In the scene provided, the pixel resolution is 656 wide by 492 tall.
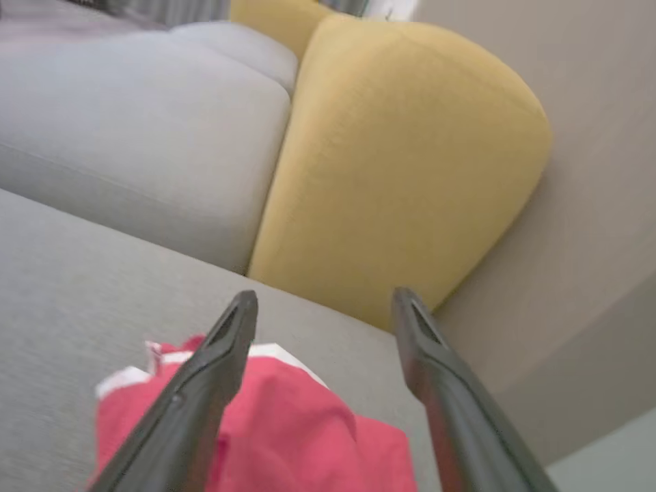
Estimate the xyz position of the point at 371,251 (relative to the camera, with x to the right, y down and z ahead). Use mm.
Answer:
(60, 8, 470)

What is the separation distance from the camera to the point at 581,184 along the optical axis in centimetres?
40.9

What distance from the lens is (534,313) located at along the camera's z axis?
15.88 inches

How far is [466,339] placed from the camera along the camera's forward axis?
0.486m

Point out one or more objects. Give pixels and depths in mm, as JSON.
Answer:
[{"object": "garment", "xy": [291, 423], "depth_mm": 180}]

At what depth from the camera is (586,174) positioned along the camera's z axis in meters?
0.408

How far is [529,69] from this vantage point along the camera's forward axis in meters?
0.582

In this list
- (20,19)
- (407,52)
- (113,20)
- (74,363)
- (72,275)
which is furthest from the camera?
(113,20)

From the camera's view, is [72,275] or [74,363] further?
[72,275]

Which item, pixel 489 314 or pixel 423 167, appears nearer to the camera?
pixel 423 167

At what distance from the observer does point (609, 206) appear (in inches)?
14.49

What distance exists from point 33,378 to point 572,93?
0.657 m

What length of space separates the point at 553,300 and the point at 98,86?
77.4 centimetres

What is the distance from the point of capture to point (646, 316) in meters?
0.344

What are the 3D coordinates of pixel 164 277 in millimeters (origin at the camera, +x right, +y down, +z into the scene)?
(-160, 31, 323)

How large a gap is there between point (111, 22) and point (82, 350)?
2952 millimetres

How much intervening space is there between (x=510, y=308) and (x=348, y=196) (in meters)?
0.256

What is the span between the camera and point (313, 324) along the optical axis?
38.0 cm
